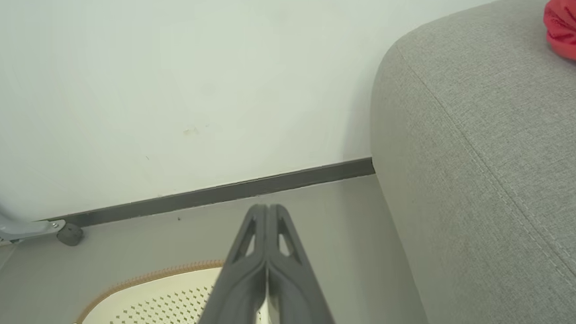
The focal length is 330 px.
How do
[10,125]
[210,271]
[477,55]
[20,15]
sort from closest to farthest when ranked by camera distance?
[477,55] → [210,271] → [20,15] → [10,125]

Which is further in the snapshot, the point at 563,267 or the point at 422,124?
the point at 422,124

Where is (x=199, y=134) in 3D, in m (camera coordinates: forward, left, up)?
(0.708, 0.186, 0.058)

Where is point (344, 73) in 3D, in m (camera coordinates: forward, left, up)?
(0.623, -0.102, 0.159)

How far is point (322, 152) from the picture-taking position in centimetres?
72.9

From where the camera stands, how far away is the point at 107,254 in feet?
2.53

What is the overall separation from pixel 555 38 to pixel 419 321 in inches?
15.52

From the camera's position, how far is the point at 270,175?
2.523 feet

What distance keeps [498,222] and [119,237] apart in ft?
2.72

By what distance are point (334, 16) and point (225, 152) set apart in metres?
0.34

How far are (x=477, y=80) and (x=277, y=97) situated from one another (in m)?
0.39

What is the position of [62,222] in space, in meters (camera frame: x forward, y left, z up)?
(0.820, 0.581, -0.153)

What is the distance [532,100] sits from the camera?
274 millimetres

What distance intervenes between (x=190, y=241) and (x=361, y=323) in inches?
16.60

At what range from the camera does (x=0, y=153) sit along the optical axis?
2.442ft

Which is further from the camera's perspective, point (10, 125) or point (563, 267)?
point (10, 125)

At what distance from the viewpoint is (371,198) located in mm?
705

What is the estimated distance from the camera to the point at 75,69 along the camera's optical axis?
62.6 cm

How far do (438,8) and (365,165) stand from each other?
0.32m

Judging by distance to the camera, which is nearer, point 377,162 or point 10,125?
point 377,162

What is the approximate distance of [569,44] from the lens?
0.29 meters

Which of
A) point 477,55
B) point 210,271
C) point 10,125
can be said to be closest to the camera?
point 477,55

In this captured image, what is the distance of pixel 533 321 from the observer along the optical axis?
18.9 centimetres
